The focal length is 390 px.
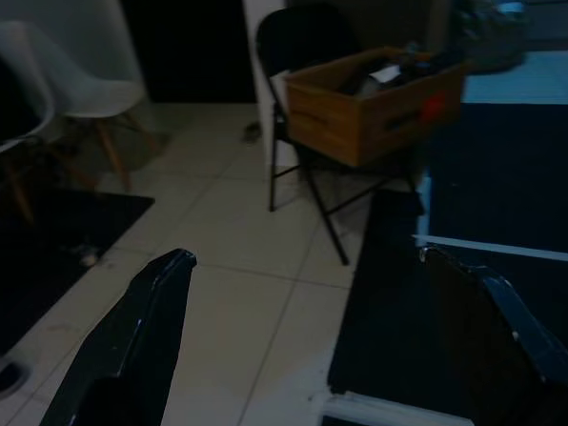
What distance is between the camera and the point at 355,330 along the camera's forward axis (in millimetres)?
1025

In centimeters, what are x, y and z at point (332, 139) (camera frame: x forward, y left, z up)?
(97.5, -12.0, 18.3)

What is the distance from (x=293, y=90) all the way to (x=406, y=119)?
0.993 ft

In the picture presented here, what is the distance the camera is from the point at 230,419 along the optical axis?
896 mm

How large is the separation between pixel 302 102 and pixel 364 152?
0.22 meters

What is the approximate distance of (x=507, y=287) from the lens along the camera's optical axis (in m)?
0.08

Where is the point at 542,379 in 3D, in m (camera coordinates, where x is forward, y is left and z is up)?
(0.065, -0.043, -0.028)

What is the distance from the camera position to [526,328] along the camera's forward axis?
0.07 metres

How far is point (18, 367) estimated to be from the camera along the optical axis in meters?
1.05

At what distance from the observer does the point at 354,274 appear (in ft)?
3.85

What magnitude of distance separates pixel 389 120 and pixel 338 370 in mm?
612

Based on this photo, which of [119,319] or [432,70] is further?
[432,70]

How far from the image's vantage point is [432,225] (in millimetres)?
1319

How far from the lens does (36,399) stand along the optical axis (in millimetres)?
987

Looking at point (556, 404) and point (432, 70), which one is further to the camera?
point (432, 70)

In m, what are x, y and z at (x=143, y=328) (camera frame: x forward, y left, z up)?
(0.074, 0.027, -0.022)

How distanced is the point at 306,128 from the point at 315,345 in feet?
1.87

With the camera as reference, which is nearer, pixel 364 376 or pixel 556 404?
pixel 556 404

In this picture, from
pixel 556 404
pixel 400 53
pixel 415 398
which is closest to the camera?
pixel 556 404

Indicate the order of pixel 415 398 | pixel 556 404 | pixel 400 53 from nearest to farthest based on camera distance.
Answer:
pixel 556 404, pixel 415 398, pixel 400 53

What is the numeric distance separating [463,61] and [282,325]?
859 millimetres

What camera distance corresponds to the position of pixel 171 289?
0.293 feet

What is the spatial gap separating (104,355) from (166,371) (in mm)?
20
